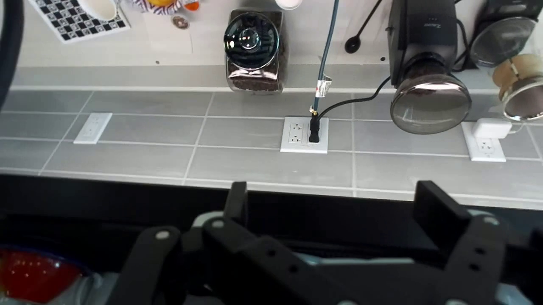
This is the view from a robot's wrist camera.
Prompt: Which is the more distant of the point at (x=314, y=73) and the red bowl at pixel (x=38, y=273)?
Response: The point at (x=314, y=73)

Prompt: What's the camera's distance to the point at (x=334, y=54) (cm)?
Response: 83cm

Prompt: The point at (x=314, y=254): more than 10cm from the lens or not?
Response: Yes

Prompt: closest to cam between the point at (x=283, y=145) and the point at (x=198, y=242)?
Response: The point at (x=198, y=242)

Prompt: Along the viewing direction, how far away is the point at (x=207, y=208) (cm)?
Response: 32cm

